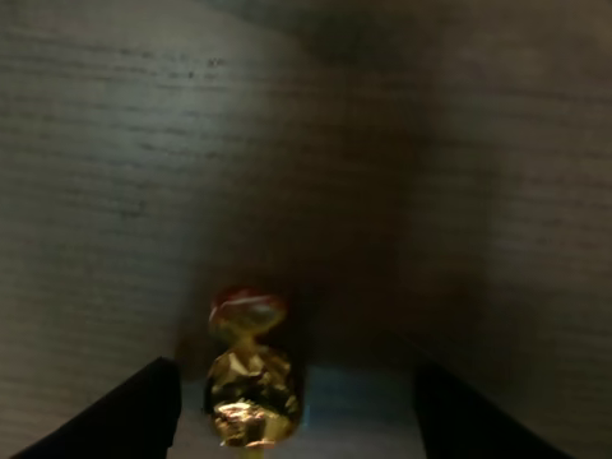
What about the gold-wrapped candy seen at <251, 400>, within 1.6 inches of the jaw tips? Yes.
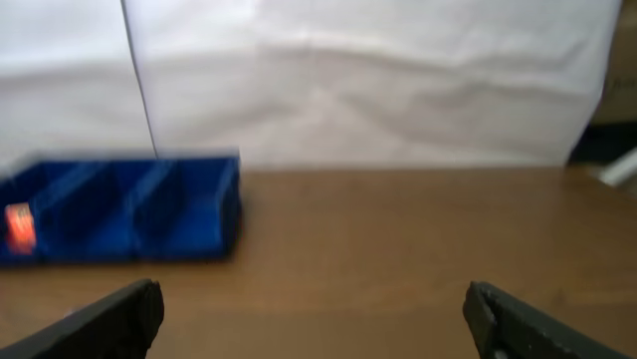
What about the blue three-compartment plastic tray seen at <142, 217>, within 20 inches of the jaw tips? Yes.
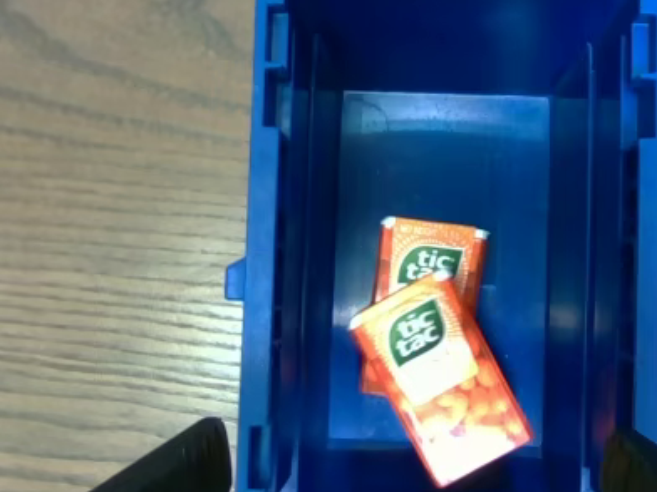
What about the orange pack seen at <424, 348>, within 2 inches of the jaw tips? No.
